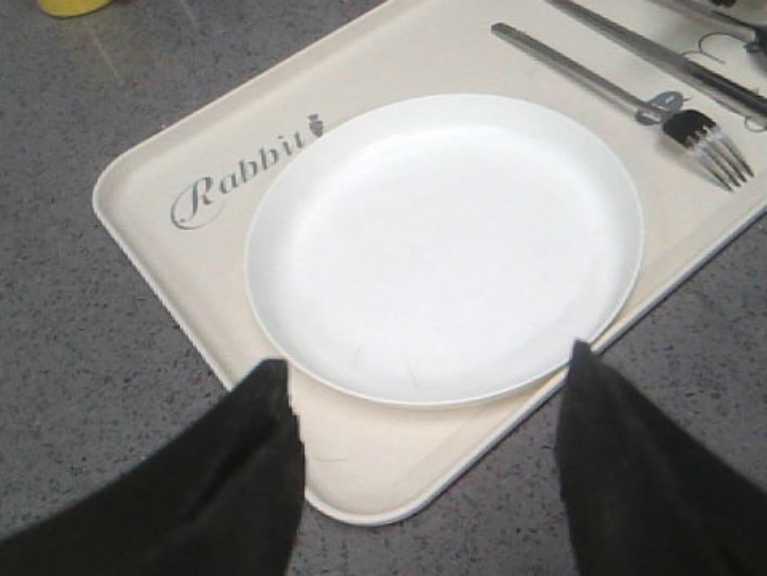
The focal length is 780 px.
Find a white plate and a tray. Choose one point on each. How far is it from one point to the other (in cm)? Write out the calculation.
White plate: pixel (437, 248), depth ≈ 37.5 cm
Tray: pixel (177, 198), depth ≈ 42.4 cm
Gap in the image plane ≈ 14.3 cm
Depth gap = 42.4 − 37.5 = 4.9 cm
Distance = √(gap in the image plane² + depth gap²) = √(14.3² + 4.9²) = 15.1 cm
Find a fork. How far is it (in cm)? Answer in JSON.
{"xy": [692, 128], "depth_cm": 38.4}
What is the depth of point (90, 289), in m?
0.39
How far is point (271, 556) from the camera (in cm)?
10.0
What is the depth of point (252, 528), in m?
0.09
